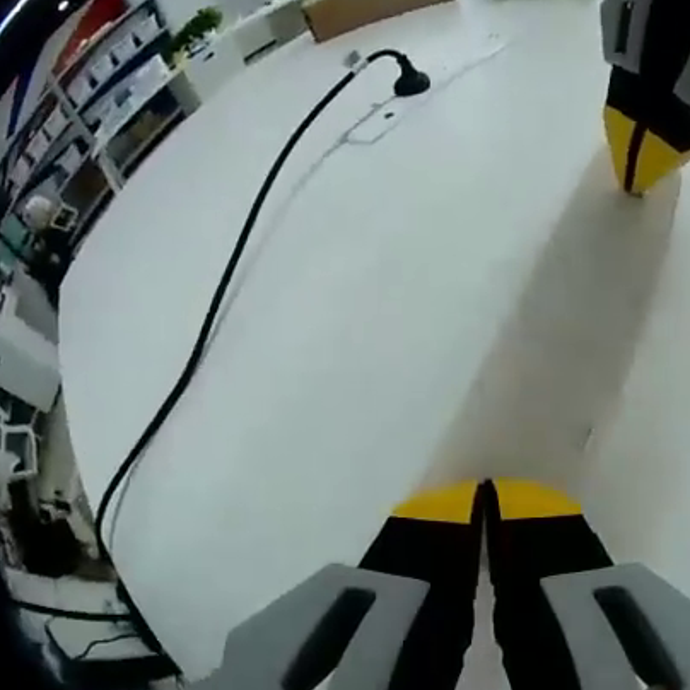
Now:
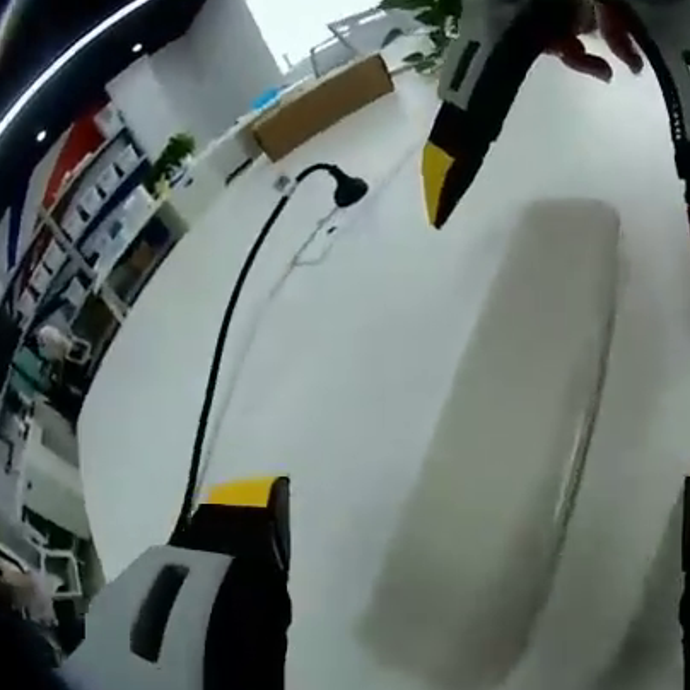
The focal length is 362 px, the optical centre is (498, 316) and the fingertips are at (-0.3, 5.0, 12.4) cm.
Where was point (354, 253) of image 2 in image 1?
[407, 143]
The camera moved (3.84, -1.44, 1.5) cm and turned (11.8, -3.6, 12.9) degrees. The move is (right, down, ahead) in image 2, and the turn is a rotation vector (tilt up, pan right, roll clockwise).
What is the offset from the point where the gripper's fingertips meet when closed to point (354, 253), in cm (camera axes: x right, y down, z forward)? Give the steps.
In image 1: (407, 143)
Lens distortion: large, but it has little effect on this depth
Corrected for the turn = (407, 143) rotated by (-11.8, 3.6, -12.9) degrees = (411, 248)
Parallax in x = 411 − 354 = 57 px
Pixels from centre = 411 − 498 = -87 px
Depth = (focal length × move right − pixels from centre × move ahead) ÷ parallax = (362 × 3.84 − (-87) × 1.5) ÷ 57 = (1390.08 − (-130.5)) ÷ 57 = 1520.58 ÷ 57 = 26.7 cm
Right of the camera ≈ -11.4 cm
Down from the camera ≈ -5.0 cm
Offset = (right, down, depth) − fingertips = (-11.4, -5.0, 26.7) − (-0.3, 5.0, 12.4) = (-11.1, -10.0, 14.3) cm
Between the fingers? no
